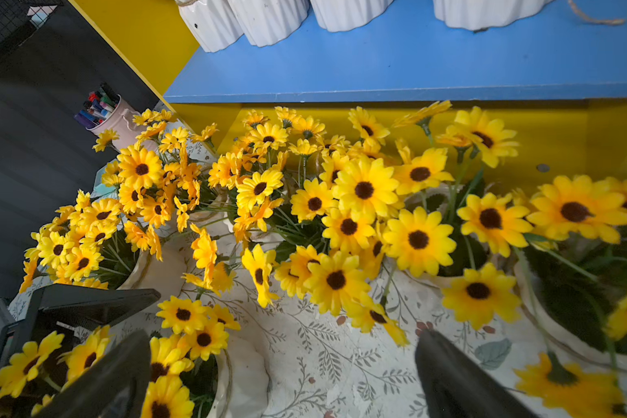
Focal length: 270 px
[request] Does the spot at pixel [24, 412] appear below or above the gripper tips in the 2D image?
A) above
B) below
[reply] B) below
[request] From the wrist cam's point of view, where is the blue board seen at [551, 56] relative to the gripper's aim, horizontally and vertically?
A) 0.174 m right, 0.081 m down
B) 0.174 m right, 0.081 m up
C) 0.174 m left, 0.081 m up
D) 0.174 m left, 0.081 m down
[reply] B) 0.174 m right, 0.081 m up
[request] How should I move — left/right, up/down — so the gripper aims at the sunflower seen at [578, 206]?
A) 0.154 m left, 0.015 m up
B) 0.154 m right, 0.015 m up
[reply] B) 0.154 m right, 0.015 m up
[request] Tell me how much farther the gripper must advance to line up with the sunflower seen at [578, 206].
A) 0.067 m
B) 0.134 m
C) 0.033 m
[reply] A) 0.067 m
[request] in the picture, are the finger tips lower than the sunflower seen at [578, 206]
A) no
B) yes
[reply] B) yes
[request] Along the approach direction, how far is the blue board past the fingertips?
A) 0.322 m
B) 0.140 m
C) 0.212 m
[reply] B) 0.140 m
